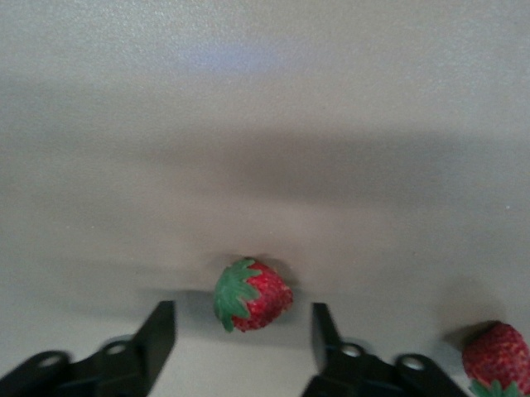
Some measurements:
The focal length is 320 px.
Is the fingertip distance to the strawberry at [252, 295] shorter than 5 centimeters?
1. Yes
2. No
1.
